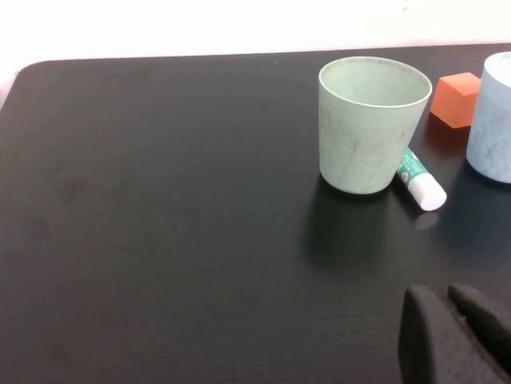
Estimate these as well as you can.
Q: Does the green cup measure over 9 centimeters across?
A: no
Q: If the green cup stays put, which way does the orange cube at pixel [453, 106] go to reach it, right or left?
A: left
